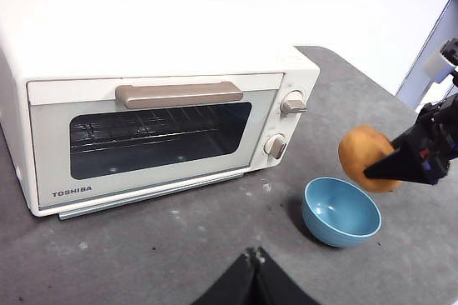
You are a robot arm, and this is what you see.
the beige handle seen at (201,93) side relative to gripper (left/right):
left
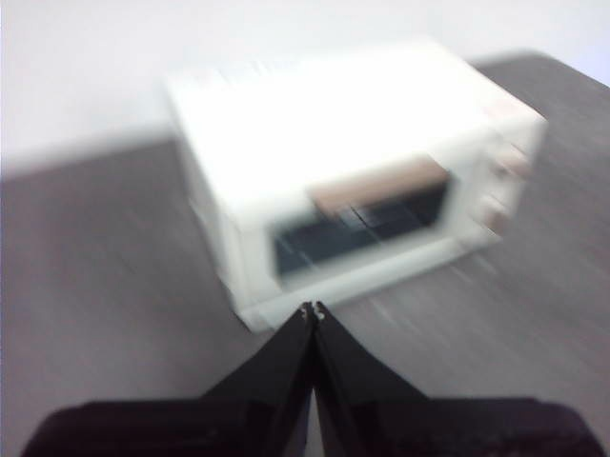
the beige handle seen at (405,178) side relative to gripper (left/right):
right
